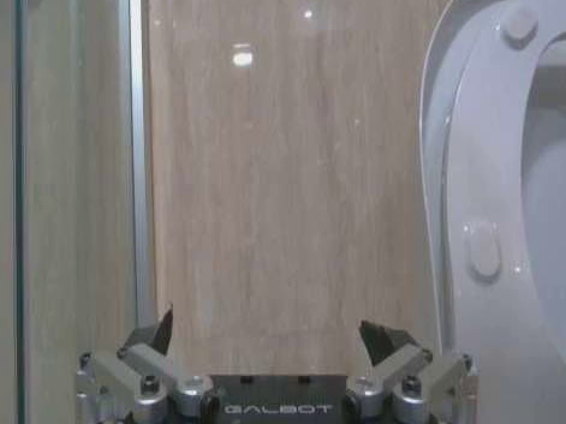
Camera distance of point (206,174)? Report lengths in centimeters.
Roughly 76.8 centimeters.

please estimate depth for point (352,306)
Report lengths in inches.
It's 29.8 inches away.

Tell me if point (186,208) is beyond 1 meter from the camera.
no

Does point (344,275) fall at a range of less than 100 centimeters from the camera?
yes

